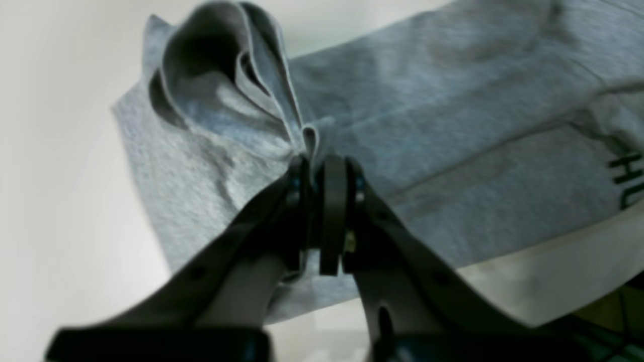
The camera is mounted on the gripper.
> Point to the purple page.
Not in the image.
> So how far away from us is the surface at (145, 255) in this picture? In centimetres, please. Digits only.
19
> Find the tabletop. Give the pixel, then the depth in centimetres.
(55, 150), 19 centimeters
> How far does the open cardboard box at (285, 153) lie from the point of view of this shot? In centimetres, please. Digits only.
Open cardboard box not found.
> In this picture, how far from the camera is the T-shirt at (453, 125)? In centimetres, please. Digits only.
15
